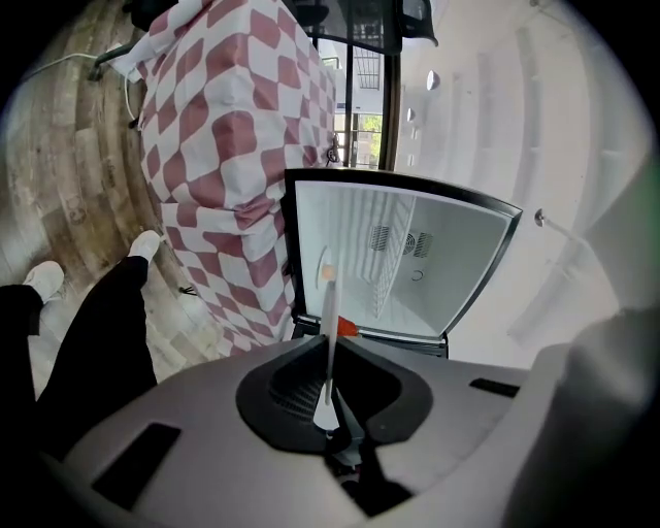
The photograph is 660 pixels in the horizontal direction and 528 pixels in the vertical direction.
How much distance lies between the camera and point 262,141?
0.690 ft

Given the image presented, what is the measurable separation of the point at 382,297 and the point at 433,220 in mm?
284

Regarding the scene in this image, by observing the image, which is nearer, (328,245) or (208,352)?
(328,245)

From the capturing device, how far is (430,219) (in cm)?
41.4

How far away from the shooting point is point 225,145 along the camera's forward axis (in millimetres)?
167

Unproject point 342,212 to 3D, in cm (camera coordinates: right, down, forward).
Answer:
(4.3, -15.9, 48.2)

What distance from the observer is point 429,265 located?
0.491 meters

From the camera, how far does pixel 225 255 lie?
0.276 m

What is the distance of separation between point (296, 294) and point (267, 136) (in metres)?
0.393

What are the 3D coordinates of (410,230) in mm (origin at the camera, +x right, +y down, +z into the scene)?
(255, -101, 449)

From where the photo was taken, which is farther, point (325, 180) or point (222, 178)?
point (325, 180)

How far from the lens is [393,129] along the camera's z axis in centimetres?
54.9

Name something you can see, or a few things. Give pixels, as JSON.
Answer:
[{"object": "strawberry", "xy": [347, 328]}]

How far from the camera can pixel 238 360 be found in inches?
2.55

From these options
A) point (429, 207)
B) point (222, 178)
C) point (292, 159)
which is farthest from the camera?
point (429, 207)

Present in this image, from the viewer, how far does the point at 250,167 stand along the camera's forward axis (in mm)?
203

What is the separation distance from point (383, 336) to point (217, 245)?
1.507ft

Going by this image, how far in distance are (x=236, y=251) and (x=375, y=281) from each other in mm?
479
